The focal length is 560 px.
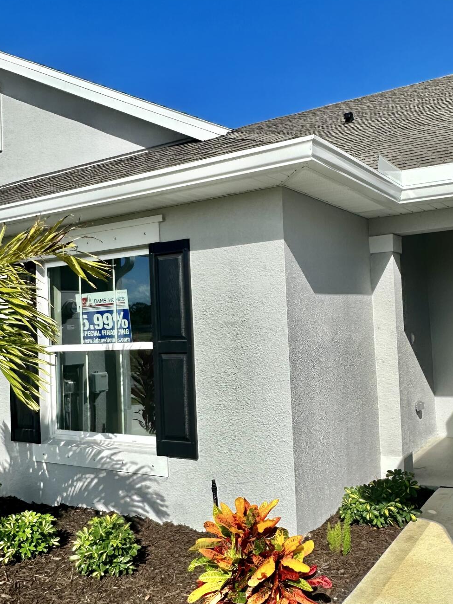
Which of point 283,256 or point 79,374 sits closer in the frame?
point 283,256

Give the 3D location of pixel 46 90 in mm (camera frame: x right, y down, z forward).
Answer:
(-2407, -2851, 7740)

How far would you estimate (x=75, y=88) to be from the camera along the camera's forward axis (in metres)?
7.24

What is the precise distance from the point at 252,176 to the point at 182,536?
3138mm

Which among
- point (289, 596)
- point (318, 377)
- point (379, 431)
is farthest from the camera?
point (379, 431)

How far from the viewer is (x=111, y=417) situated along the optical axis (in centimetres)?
597

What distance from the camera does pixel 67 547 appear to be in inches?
196

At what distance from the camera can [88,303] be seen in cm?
609

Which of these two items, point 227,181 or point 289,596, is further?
point 227,181

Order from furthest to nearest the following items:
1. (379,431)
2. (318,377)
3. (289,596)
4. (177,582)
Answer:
(379,431), (318,377), (177,582), (289,596)

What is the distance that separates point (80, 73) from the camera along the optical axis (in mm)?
7202

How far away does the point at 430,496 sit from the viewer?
564 cm

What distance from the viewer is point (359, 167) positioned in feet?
15.5

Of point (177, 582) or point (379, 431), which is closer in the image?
point (177, 582)

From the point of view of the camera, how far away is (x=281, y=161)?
4142 mm

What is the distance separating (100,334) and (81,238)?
1.01 metres

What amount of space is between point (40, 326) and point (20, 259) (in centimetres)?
71

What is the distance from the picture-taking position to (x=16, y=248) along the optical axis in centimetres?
464

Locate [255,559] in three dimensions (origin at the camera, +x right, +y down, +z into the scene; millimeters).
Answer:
(196, 1680, 3661)

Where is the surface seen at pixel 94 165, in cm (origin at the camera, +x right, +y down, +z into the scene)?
(-167, -174, 730)

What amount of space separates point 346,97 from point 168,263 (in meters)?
6.59

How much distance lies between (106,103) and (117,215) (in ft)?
7.00

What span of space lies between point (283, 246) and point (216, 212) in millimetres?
775
